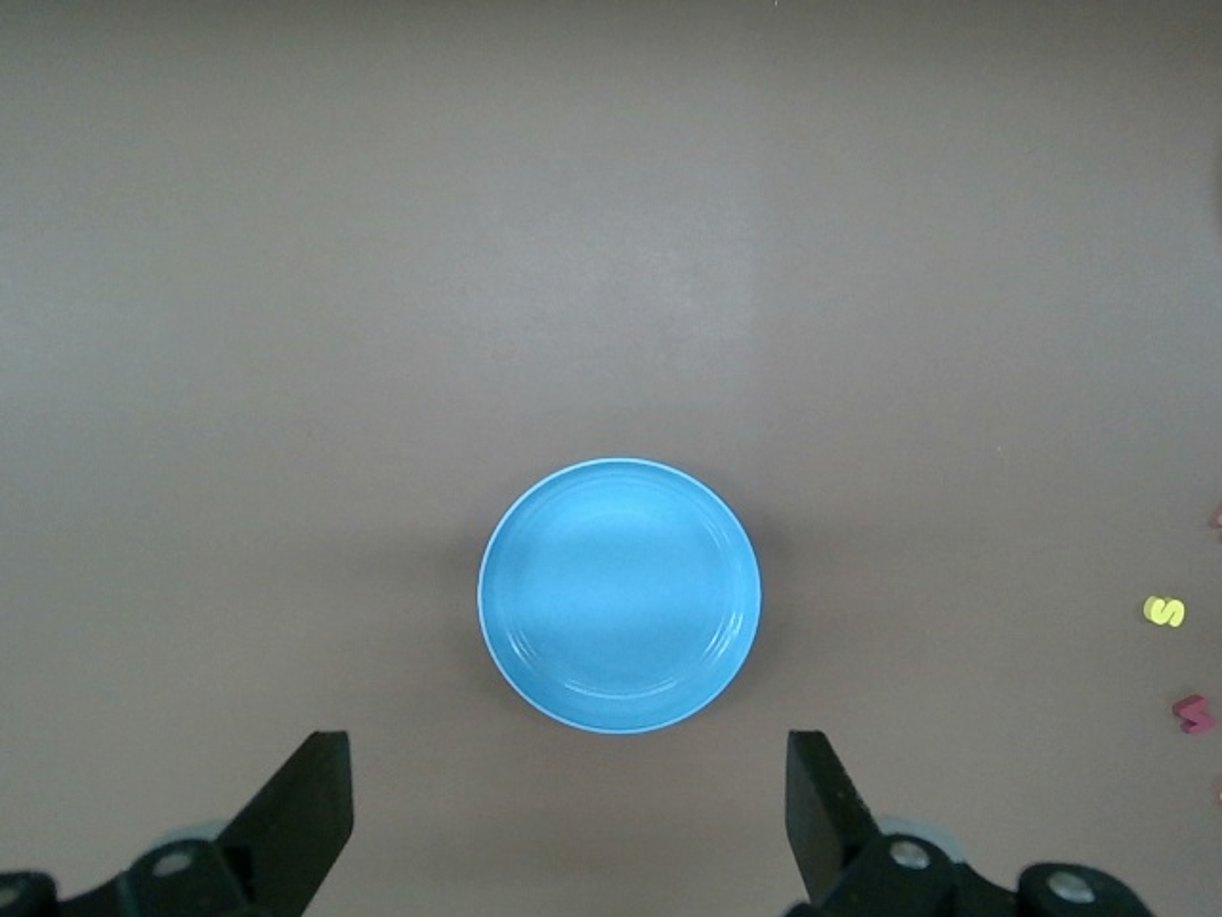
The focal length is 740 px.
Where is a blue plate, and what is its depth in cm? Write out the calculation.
Position in the image: (617, 574)
Opposite edges: (480, 596), (760, 596)
Span in pixels = 760 - 480 = 280 px
True span ~ 19.6 cm
Depth = focal length * true span / span in pixels = 740 * 19.6 / 280 = 51.8 cm
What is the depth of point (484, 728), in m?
0.551
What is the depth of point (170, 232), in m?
0.512
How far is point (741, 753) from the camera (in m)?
0.554
